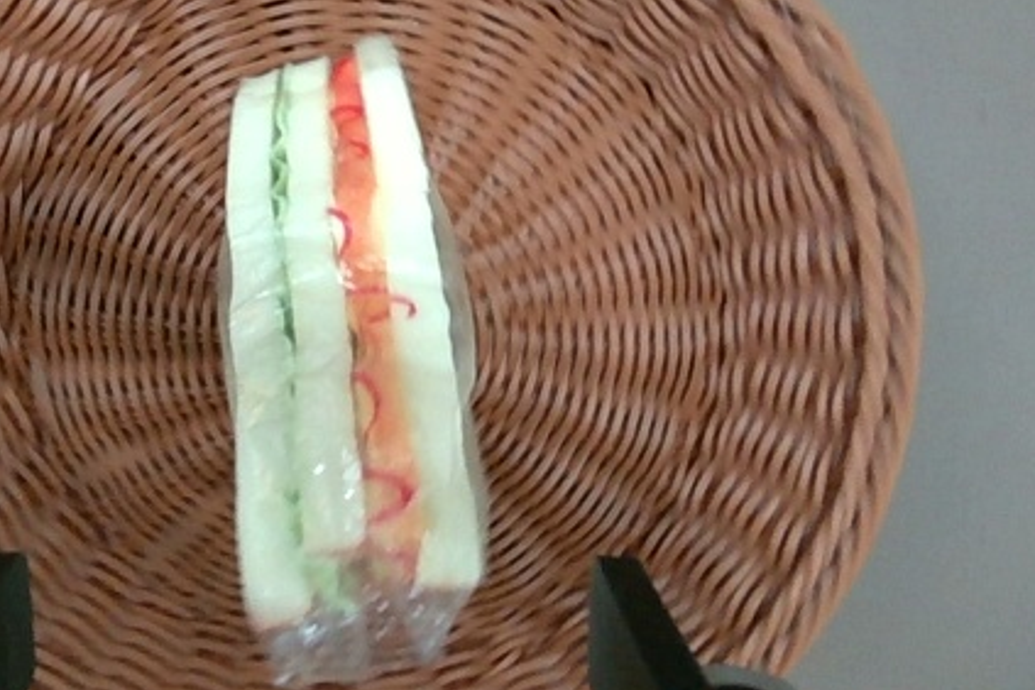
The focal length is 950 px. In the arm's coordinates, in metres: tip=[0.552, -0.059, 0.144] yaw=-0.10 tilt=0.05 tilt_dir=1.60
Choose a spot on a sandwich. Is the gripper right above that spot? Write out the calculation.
Sandwich: at (346, 358)
Going straight down, the gripper lands at: (324, 531)
Offset right in the picture ≈ 0.004 m
Offset up in the picture ≈ 0.029 m
Picture right, in the arm's axes = (cos(yaw), sin(yaw)) = (cos(-0.10), sin(-0.10)) = (0.995, -0.100)
Picture up, in the arm's axes = (-sin(yaw), cos(yaw)) = (0.100, 0.995)
Move = offset right × picture right + offset up × picture up = 0.004 × (0.995, -0.100) + 0.029 × (0.100, 0.995) = (0.007, 0.028) m
Target = tip + move = (0.552, -0.059) + (0.007, 0.028) = (0.559, -0.031) m
Distance to move = √(0.007² + 0.028²) = 0.029 m
Lined up (within 0.02 m)? 0.029 ≥ 0.02, so no
